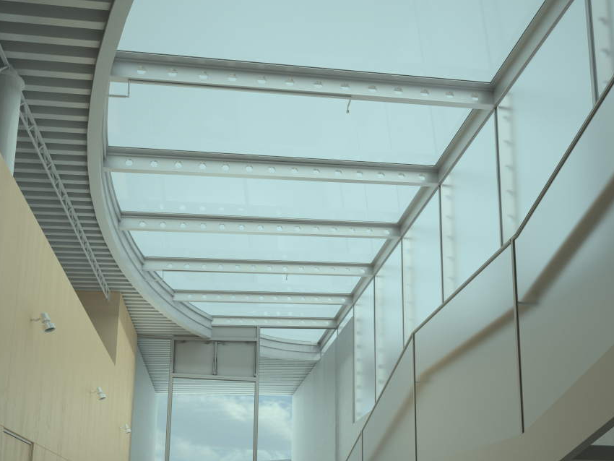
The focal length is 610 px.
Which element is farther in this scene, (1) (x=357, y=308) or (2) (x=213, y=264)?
(1) (x=357, y=308)

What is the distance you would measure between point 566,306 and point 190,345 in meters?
12.7

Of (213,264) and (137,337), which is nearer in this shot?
(213,264)

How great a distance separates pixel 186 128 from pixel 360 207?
316cm

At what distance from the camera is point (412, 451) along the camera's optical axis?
420 cm

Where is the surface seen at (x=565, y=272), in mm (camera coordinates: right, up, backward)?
(1102, -168, -2663)

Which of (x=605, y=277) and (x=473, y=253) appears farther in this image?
(x=473, y=253)

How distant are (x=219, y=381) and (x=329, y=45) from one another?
358 inches

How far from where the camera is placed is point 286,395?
46.7ft

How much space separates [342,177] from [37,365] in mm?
4710

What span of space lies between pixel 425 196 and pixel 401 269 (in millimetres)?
1365

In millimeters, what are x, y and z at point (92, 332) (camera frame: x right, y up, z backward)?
(-3092, -1436, -8942)

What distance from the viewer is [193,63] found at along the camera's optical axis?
713cm

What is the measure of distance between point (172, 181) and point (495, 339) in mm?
6768

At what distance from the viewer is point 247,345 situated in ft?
48.2

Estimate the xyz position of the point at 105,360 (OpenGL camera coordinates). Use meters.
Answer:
(-3.30, -2.07, -10.00)

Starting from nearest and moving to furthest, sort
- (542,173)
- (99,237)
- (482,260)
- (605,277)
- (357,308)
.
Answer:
(605,277), (542,173), (482,260), (99,237), (357,308)

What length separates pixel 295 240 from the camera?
1114 cm

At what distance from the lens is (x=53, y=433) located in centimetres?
655

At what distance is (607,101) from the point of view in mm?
2616

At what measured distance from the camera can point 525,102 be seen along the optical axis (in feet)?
22.6

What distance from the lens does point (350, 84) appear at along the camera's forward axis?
7.41 metres

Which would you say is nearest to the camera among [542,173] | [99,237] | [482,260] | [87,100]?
[542,173]
